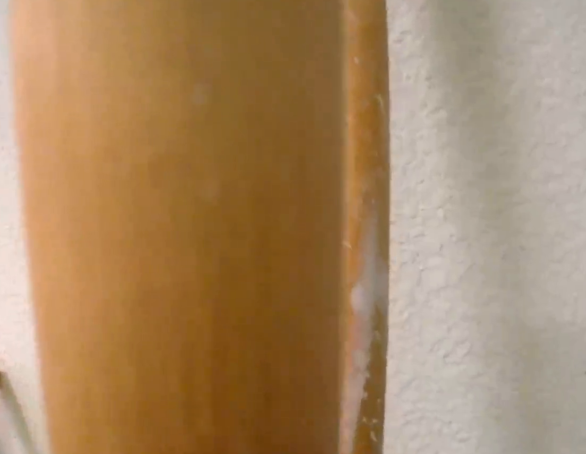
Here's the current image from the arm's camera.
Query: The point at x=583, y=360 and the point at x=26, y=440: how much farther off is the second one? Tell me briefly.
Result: About 16.5 cm further away.
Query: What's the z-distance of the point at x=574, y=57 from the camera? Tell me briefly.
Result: Close to 22.4 cm.
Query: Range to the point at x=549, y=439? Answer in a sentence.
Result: I'd say 24.5 cm.
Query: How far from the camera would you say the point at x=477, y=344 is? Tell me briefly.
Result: Somewhere near 25.4 cm.
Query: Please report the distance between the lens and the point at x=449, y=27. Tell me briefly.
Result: Around 24.1 cm.
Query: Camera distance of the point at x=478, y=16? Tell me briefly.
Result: 23.6 cm.
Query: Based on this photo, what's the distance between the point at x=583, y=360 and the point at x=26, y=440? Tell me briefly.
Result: Roughly 42.4 cm in a straight line.
